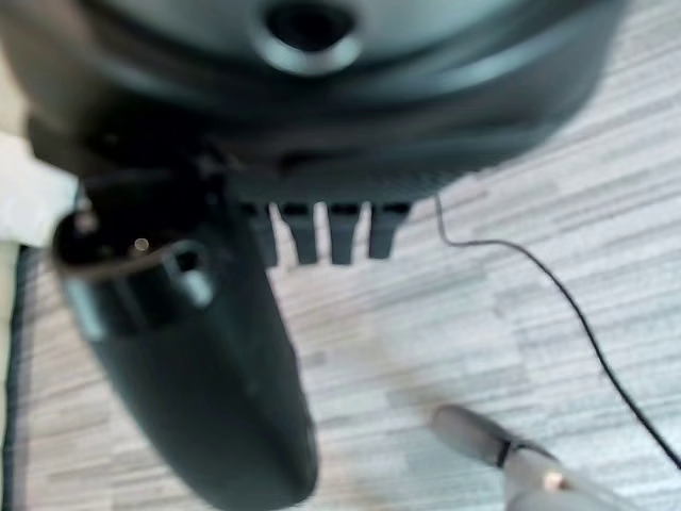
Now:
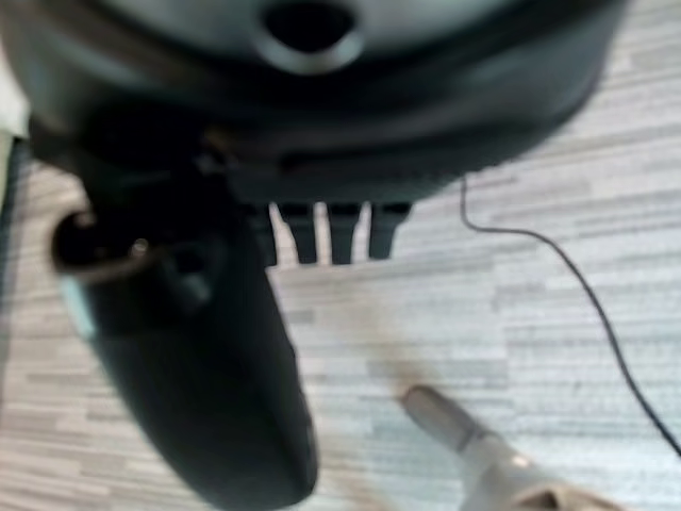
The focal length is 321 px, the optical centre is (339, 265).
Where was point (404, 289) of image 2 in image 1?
[408, 312]
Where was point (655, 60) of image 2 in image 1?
hidden
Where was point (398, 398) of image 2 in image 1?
[426, 425]
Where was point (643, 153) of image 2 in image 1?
[597, 146]
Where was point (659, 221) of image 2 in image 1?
[630, 202]
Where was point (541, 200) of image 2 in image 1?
[515, 206]
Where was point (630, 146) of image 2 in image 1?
[584, 142]
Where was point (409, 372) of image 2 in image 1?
[430, 395]
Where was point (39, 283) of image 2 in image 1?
[58, 378]
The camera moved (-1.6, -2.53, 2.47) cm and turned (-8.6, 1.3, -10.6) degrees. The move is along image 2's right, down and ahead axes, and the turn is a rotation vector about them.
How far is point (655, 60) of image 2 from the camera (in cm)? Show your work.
Same point in image 1: hidden, so can't triangulate
Depth by eye ≈ 56.7 cm
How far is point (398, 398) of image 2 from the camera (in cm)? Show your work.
Same point in image 1: (426, 425)
Lens distortion: small
With the camera's turn undone = (426, 425) rotated by (8.6, -1.3, 10.6) degrees = (389, 380)
Parallax in y = 380 - 398 = -18 px
Pixels from centre = 380 - 265 = 115 px
Depth = (focal length · move down - pixels from centre · move ahead) / parallax = (321 · (-2.53) - 115 · 2.47) / (-18) = (-812.13 - 284.05) / (-18) = -1096.18 / (-18) = 60.9 cm
